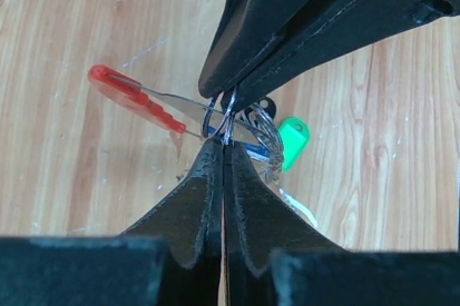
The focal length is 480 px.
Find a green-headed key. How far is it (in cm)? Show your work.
Pixel: (295, 138)
Edge pixels: (292, 117), (297, 160)
Span in pixels = sqrt((297 - 292)^2 + (160 - 117)^2) = 43 px
Real span ≈ 3.0 cm
Depth = focal length * real span / span in pixels = 480 * 3.0 / 43 = 33.5 cm
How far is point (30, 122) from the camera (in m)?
0.356
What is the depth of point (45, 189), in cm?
34.6
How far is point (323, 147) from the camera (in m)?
0.345
